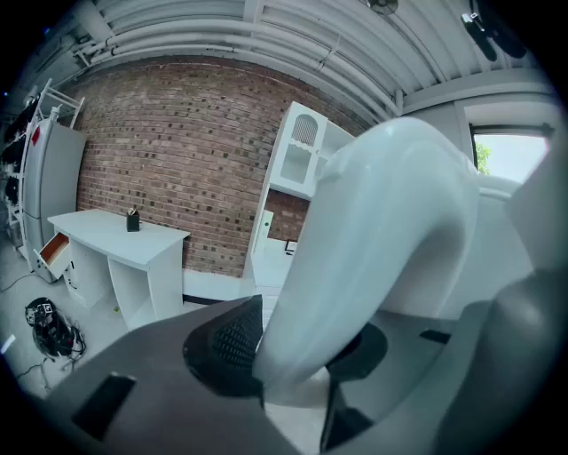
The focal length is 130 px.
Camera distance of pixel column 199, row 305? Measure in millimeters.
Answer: approximately 1139 mm
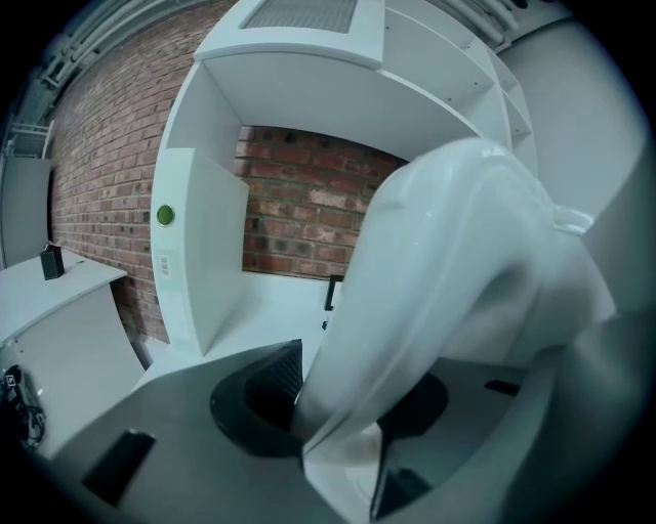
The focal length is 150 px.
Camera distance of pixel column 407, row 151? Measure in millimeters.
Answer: approximately 365 mm
